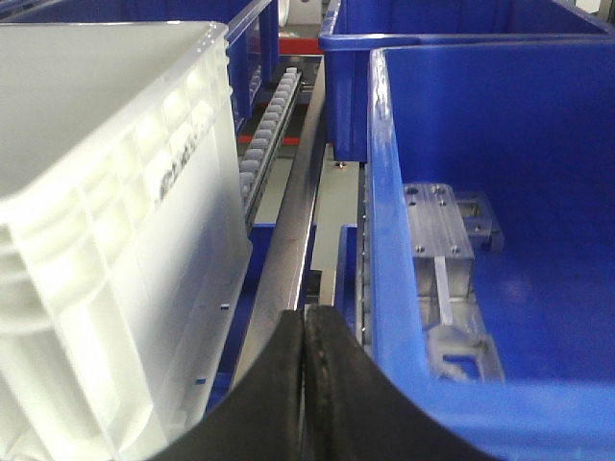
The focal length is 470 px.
**Straight-line distance, point <25, 42> to point <390, 143>, in centimeters? Round it. Reply in plain English.**
Around 32cm.

**Straight-line distance, point <460, 176> to point <168, 308>, in centimeters? Round it. Reply in plain English.**
Around 43cm.

**Straight-line distance, point <561, 146> to point <529, 220>, in centimeters? Round it. Reply in plain English.**
Around 11cm.

**Is point <390, 143> nearer than 73cm to the camera or not? Reply YES or NO.**
YES

**Compute the depth of point <168, 308> in camera coordinates. Report lengths in centimeters. Round it. Reply in plain English.**
32cm.

**Estimate how far from the lens point <586, 82> is. Report lengths in centimeters. Round it. Reply in plain English.**
It's 54cm away.

**Report the depth value at point <529, 220>. Report lengths in centimeters. Round it. Reply in plain English.**
55cm, roughly.

**Depth of point <561, 146> from the viewer, in centimeters? Round it. Reply in plain English.**
The depth is 58cm.

